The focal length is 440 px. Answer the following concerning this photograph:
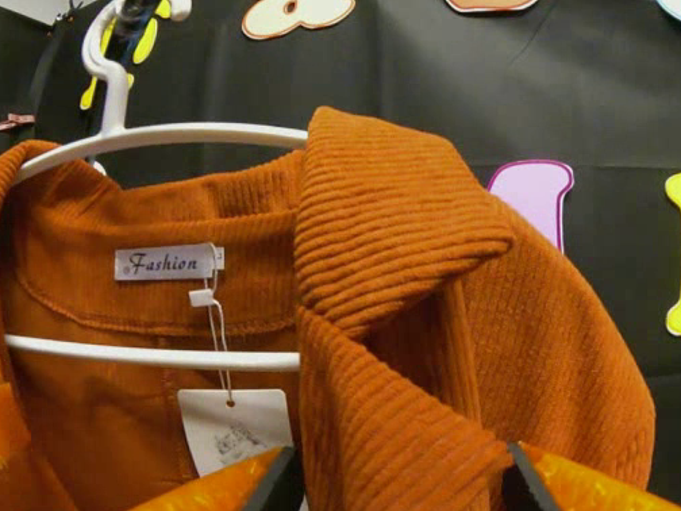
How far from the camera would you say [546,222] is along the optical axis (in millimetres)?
545

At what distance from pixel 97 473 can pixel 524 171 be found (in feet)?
1.999

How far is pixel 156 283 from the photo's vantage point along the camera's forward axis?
0.578 feet

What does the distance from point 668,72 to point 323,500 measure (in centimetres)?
79.3

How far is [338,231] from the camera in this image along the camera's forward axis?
0.366 ft

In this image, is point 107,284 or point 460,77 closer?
point 107,284

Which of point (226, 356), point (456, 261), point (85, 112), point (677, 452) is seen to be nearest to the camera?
point (456, 261)

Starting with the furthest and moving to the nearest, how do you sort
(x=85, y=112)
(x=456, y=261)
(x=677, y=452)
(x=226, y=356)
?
(x=85, y=112) → (x=677, y=452) → (x=226, y=356) → (x=456, y=261)

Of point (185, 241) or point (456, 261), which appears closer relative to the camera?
point (456, 261)

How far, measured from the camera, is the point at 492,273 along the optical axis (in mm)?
130

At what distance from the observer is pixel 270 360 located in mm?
160

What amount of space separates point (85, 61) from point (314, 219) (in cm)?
15.2

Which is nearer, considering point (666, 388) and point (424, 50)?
point (666, 388)

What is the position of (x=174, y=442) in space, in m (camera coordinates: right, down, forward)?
(-0.081, 0.098, 0.176)

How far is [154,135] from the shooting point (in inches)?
5.99

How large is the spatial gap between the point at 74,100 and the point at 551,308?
3.629ft

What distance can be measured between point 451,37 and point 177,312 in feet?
2.179

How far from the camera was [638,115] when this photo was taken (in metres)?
0.515

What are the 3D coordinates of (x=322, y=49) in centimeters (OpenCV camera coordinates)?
(-4.3, -40.2, 67.2)

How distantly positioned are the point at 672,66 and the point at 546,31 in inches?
9.12

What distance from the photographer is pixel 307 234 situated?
11.3 centimetres

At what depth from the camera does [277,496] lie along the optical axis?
0.356ft

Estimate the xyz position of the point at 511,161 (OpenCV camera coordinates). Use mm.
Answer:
(240, -154, 568)
